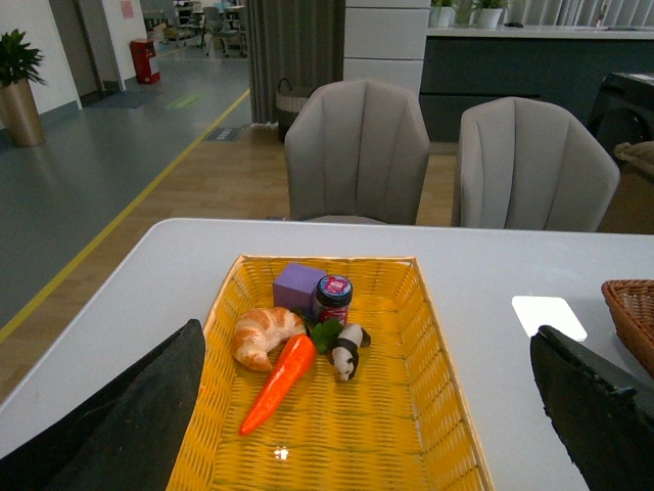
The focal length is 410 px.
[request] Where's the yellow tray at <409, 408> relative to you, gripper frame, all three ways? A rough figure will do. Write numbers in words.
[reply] right: nine centimetres / down: thirty-two centimetres / forward: twenty-four centimetres
